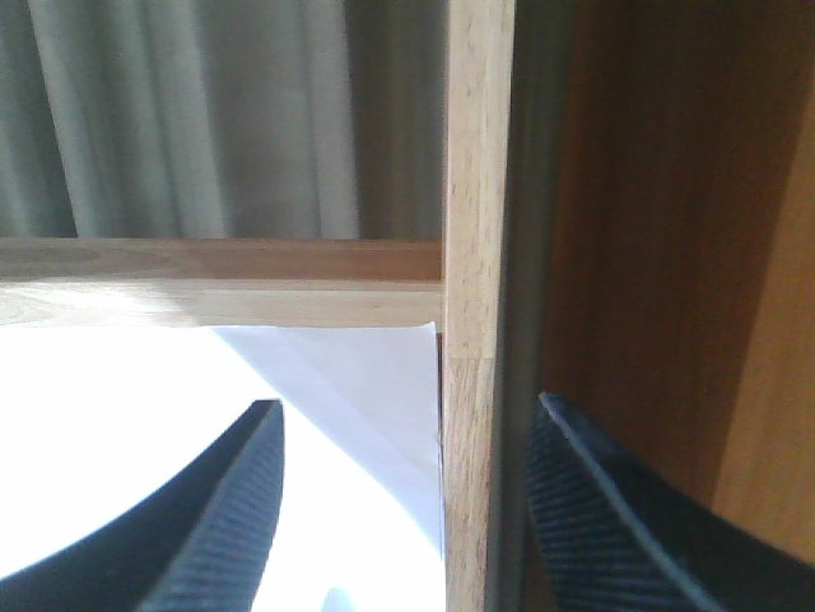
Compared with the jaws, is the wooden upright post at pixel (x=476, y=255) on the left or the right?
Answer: Right
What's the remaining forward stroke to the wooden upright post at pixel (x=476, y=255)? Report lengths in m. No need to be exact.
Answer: 0.07 m
